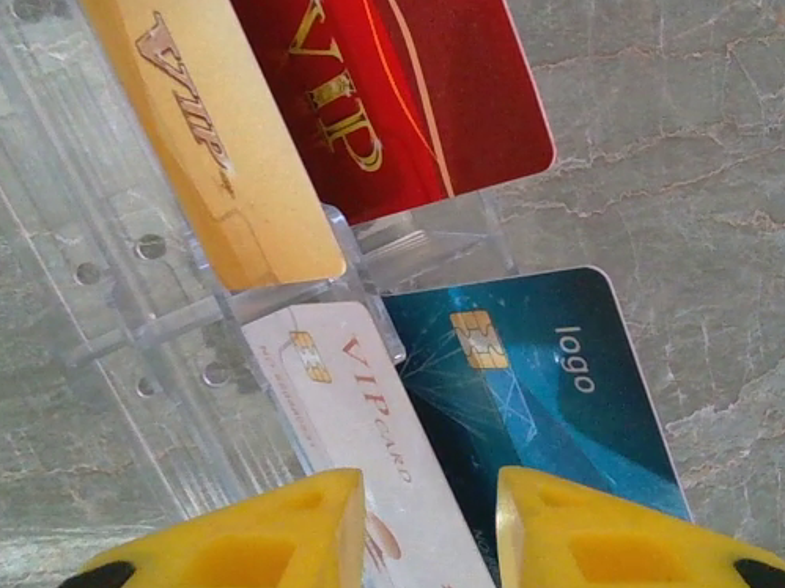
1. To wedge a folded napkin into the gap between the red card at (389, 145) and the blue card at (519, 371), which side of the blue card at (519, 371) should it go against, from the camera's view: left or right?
Left
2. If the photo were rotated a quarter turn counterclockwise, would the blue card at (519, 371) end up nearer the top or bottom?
Top
